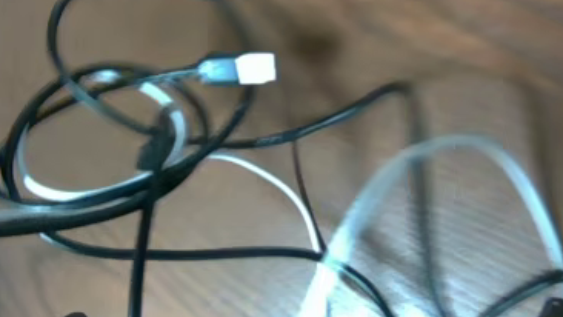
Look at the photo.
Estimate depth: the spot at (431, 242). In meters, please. 0.209
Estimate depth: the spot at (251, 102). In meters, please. 0.267
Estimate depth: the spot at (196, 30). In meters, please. 0.293
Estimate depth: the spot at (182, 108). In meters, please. 0.293
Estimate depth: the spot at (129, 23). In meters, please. 0.324
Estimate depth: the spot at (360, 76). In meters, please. 0.235
